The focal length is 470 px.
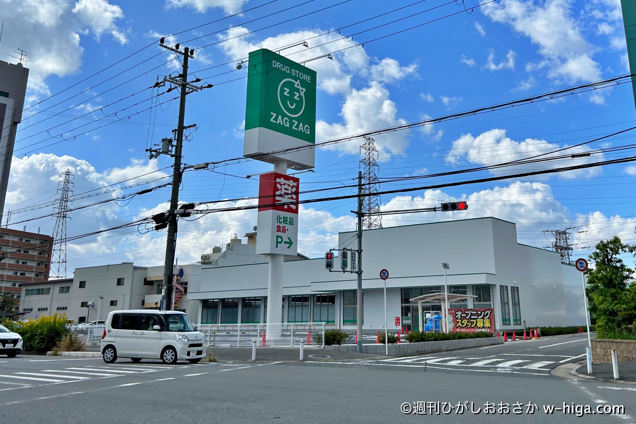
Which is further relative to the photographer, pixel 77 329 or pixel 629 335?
pixel 77 329

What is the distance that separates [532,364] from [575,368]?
5.29 ft

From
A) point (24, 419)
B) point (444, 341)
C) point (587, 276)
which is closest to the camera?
point (24, 419)

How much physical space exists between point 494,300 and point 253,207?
25.0 meters

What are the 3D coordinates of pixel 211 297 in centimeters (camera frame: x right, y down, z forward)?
(-1284, 1032, 5725)

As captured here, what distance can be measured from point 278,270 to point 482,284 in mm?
17225

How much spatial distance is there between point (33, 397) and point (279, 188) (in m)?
20.6

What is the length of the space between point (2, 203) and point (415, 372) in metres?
60.2

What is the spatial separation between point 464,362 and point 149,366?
11.6 m

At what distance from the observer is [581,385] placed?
11.7 meters

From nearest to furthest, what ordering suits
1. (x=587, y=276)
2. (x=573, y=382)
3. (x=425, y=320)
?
(x=573, y=382), (x=587, y=276), (x=425, y=320)

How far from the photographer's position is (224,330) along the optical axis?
32250 millimetres

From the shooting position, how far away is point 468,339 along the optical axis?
27.7 metres

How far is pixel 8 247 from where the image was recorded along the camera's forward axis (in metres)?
79.2

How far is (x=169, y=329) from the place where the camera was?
17016 mm

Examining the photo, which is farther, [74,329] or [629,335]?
[74,329]

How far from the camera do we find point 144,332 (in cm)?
1725

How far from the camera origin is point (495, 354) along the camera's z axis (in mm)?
21781

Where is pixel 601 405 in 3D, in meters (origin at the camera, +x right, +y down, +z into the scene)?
(5.07, 3.46, 8.49)

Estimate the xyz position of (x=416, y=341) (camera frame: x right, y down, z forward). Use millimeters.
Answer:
(5058, 6623, 24375)

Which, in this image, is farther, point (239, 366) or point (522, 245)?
point (522, 245)

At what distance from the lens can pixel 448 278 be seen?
38.9 meters

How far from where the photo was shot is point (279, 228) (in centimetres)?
2944
